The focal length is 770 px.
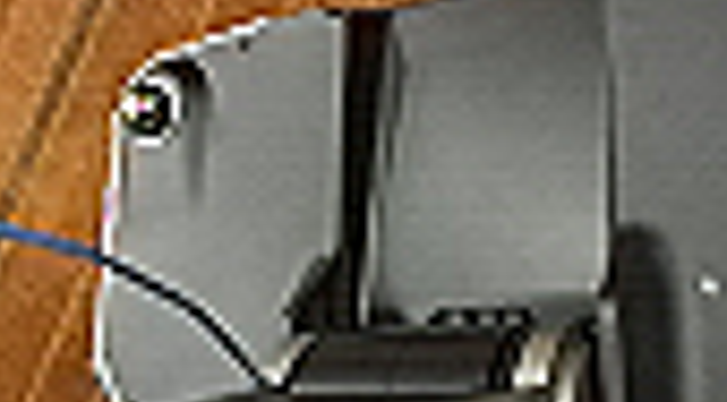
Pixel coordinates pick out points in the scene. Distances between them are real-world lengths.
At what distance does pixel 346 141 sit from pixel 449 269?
4.56 inches

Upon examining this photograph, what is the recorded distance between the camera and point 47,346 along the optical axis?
1.12 metres

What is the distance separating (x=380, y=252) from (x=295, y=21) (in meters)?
0.18

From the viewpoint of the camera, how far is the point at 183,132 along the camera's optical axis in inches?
24.65

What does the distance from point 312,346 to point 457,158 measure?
179 millimetres

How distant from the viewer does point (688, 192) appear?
0.40m

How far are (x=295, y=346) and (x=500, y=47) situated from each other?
252mm

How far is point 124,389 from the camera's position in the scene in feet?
2.01

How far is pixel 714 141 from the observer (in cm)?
39.6

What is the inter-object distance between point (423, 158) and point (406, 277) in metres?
0.09

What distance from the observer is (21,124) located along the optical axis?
1.12 metres

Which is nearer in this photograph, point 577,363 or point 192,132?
point 577,363

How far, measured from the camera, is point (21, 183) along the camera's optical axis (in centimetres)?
113.5

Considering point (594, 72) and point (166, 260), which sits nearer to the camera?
point (594, 72)

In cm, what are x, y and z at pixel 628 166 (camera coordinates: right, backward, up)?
(14.8, -41.8, 2.0)

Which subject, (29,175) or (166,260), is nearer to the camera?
(166,260)

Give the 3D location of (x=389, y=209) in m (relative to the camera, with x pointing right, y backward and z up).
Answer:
(0.019, -0.544, -0.006)

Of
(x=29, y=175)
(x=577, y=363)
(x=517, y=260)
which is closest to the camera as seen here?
(x=577, y=363)

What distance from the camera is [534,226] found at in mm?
475

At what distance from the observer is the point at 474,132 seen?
20.57 inches

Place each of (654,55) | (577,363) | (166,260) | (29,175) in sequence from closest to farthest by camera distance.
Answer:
(577,363) < (654,55) < (166,260) < (29,175)

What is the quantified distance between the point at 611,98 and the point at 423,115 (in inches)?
6.06

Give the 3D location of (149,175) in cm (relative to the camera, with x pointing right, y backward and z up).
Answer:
(-16.2, -64.2, 1.9)
